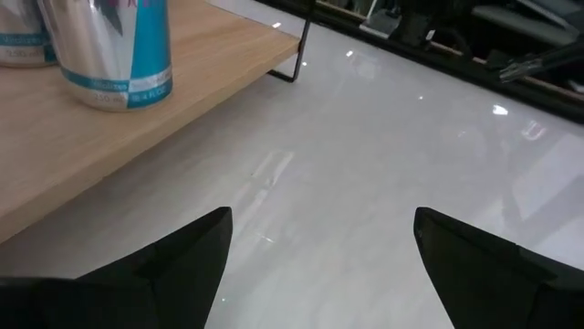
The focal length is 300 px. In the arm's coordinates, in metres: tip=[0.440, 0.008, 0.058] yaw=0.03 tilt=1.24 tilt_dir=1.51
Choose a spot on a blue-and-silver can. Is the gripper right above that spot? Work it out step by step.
Blue-and-silver can: at (110, 33)
Going straight down, the gripper lands at: (286, 294)
Error right in the picture: about -0.097 m
Error up in the picture: about 0.060 m
Picture right, in the arm's axes = (cos(yaw), sin(yaw)) = (cos(0.03), sin(0.03)) = (1.000, 0.030)
Picture up, in the arm's axes = (-sin(yaw), cos(yaw)) = (-0.030, 1.000)
Move = error right * picture right + error up * picture up = -0.097 * (1.000, 0.030) + 0.060 * (-0.030, 1.000) = (-0.099, 0.057) m
New position = tip + move = (0.440, 0.008) + (-0.099, 0.057) = (0.341, 0.065) m
Distance to move = sqrt((-0.099)^2 + 0.057^2) = 0.114 m
Lined up (within 0.02 m)? 0.114 >= 0.02, so no
